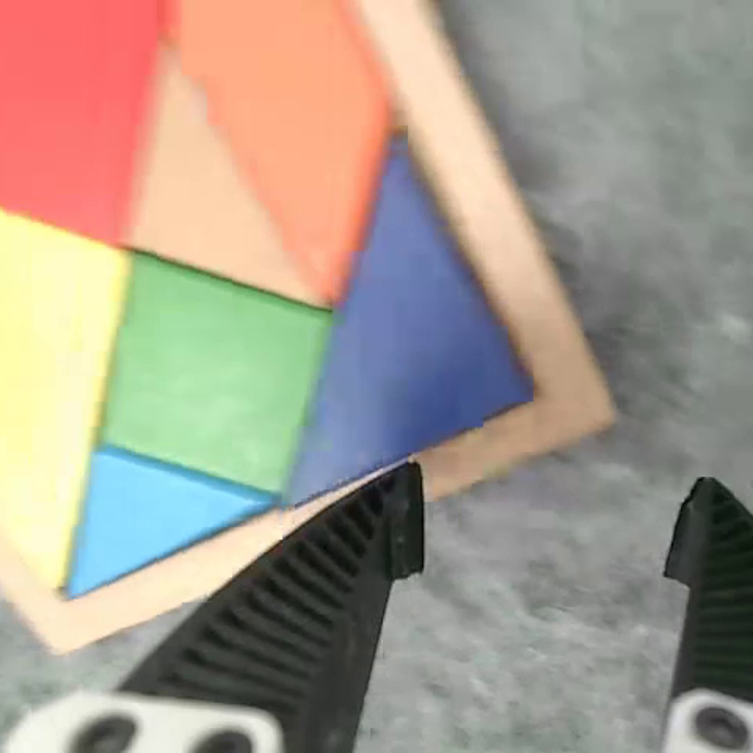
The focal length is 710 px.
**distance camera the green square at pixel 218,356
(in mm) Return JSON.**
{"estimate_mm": 124}

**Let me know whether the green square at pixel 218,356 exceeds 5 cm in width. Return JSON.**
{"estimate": false}

